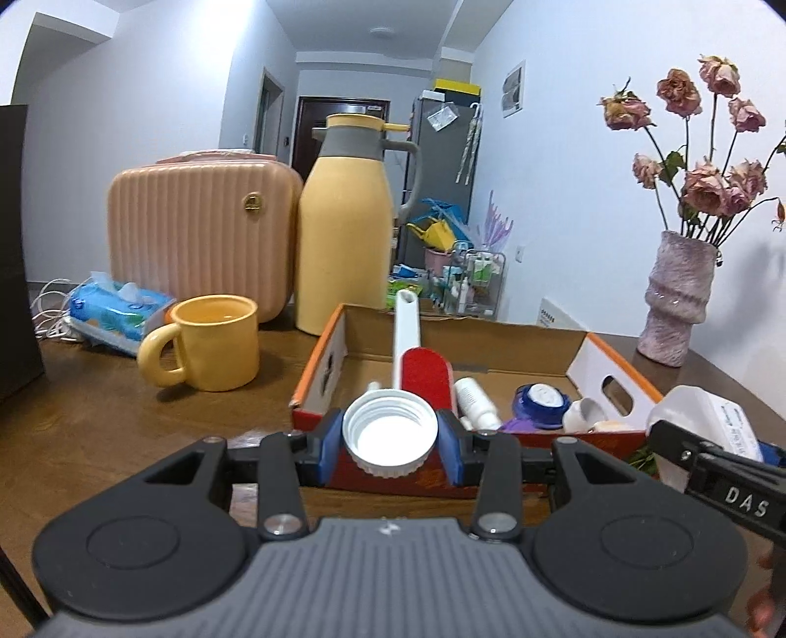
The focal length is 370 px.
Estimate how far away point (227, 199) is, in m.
0.434
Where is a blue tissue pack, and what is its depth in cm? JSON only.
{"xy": [118, 309], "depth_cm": 36.0}
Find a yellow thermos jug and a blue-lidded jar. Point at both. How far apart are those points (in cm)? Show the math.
Yellow thermos jug: at (347, 231), depth ≈ 47.0 cm
Blue-lidded jar: at (541, 398), depth ≈ 36.3 cm
Offset across the image ≈ 29.6 cm
Depth offset = 47.0 - 36.3 = 10.7 cm
Total distance = √(offset across the image² + depth offset²) = √(29.6² + 10.7²) = 31.5 cm
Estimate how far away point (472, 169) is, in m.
2.845
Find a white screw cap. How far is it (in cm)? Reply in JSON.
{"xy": [389, 432], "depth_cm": 14.8}
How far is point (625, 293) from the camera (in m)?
0.997
